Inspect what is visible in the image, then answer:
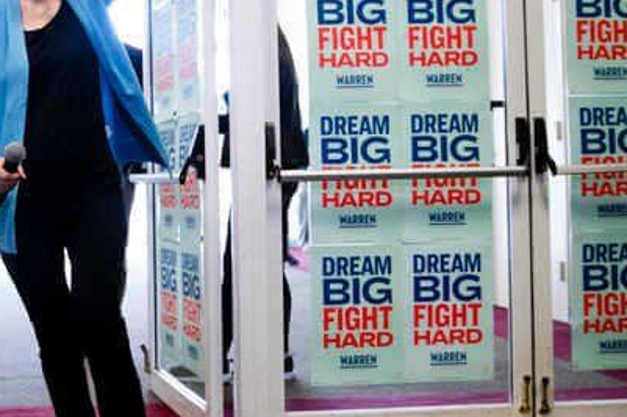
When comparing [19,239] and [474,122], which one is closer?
[19,239]

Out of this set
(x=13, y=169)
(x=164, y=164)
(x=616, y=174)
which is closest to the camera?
(x=13, y=169)

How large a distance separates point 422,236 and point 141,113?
1140mm

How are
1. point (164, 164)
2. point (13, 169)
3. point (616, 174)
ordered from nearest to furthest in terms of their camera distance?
point (13, 169)
point (164, 164)
point (616, 174)

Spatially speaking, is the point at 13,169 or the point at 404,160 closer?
the point at 13,169

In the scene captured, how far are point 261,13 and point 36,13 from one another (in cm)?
80

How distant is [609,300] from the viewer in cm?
341

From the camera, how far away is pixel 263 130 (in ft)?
10.2

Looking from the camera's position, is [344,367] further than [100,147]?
Yes

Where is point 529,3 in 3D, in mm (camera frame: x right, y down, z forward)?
(756, -723, 3268)

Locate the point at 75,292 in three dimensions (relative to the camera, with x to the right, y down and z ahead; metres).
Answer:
(-0.67, 0.24, 2.57)

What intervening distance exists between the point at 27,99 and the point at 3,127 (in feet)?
0.35

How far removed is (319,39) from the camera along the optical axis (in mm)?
3175

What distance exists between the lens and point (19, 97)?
8.16ft

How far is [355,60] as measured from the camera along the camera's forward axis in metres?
3.19

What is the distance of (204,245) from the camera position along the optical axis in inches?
124

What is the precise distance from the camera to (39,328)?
8.49ft

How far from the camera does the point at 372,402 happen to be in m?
3.76

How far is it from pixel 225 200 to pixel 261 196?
3.91 m

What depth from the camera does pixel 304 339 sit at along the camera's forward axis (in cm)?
511

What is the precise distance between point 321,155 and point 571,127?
90 centimetres

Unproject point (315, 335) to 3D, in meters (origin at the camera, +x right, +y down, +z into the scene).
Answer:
(0.00, 0.44, 3.23)

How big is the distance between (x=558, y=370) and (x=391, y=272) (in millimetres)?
1385
